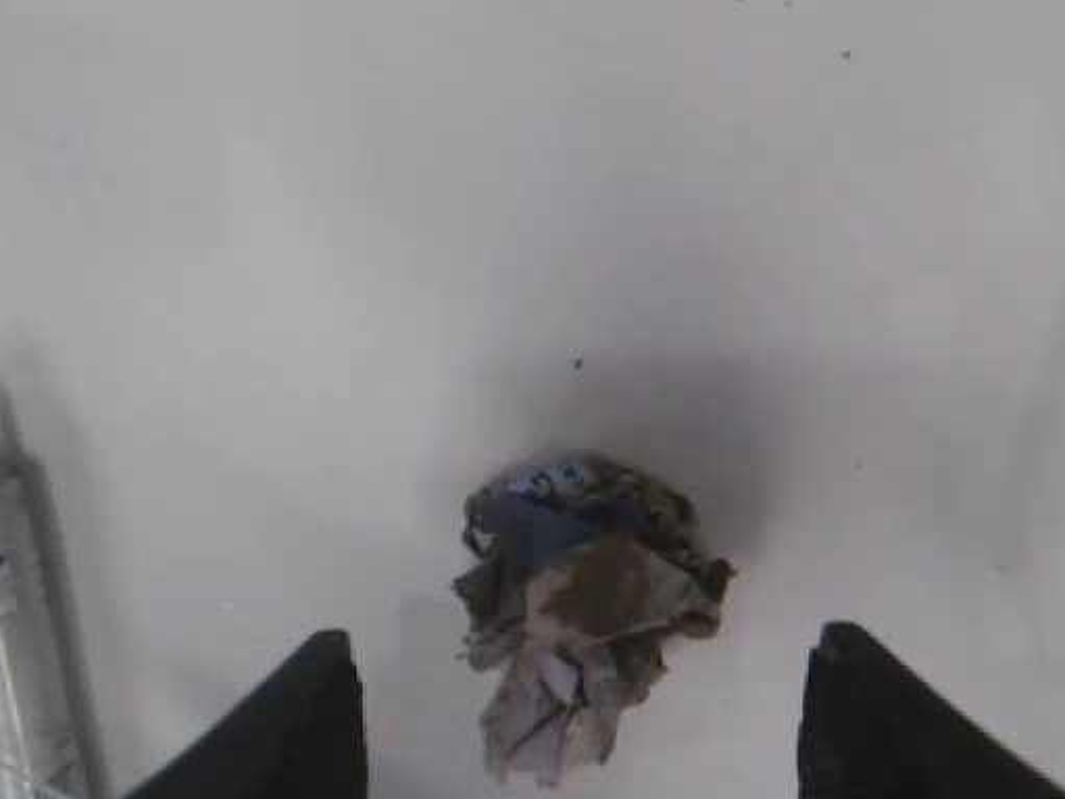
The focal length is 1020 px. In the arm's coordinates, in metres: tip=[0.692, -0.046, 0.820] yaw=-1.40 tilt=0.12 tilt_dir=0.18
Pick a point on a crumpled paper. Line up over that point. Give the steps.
Crumpled paper: pixel (584, 610)
Where the gripper would land: (577, 651)
Offset right in the image ≈ 0.001 m
Offset up in the image ≈ 0.005 m
Image right, in the arm's axes = (cos(yaw), sin(yaw)) = (cos(-1.40), sin(-1.40)) = (0.170, -0.985)
Image up, in the arm's axes = (-sin(yaw), cos(yaw)) = (0.985, 0.170)
Move = offset right * image right + offset up * image up = 0.001 * (0.170, -0.985) + 0.005 * (0.985, 0.170) = (0.005, 0.000) m
Goal = tip + move = (0.692, -0.046) + (0.005, 0.000) = (0.697, -0.046) m
Length of the move = sqrt(0.005^2 + 0.000^2) = 0.005 m
Already lined up (within 0.02 m)? 0.005 < 0.02, so yes
